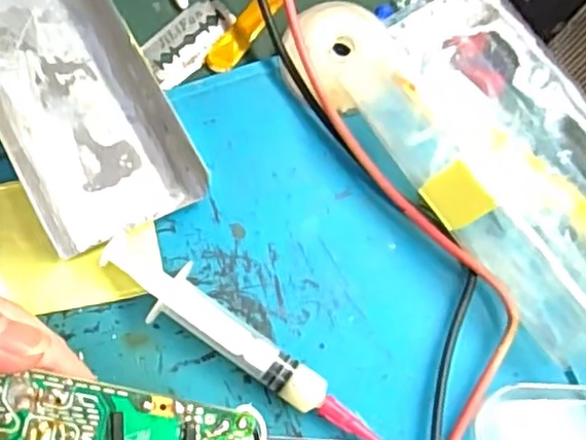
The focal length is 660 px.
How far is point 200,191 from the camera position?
0.25 meters

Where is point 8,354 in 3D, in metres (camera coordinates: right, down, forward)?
(-0.075, 0.035, 0.162)

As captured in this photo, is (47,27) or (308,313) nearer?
(308,313)

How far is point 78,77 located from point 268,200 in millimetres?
89

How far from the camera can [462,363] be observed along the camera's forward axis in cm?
24.7

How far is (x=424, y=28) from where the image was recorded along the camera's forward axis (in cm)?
24.9

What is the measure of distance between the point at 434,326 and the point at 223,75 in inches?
5.03

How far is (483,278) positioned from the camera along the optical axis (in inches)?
9.97

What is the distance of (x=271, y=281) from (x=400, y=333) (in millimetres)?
51

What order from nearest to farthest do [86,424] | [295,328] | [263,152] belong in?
[86,424] < [295,328] < [263,152]

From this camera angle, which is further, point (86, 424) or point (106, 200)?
point (106, 200)

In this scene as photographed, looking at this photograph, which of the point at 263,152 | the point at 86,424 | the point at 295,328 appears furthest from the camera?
the point at 263,152

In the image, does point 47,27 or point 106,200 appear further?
point 47,27

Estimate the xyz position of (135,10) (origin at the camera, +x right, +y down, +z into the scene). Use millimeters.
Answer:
(-66, -84, 281)

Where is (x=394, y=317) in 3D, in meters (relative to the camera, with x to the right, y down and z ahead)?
(0.036, 0.037, 0.251)

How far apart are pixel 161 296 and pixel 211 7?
0.13 metres

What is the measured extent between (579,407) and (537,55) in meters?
0.12

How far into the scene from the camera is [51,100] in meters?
0.26

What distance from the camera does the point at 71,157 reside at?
0.25 m

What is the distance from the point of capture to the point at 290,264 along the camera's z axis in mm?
251

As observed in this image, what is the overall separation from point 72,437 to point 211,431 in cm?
4.1

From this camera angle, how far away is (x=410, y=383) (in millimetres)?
242

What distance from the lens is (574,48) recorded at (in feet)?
0.91
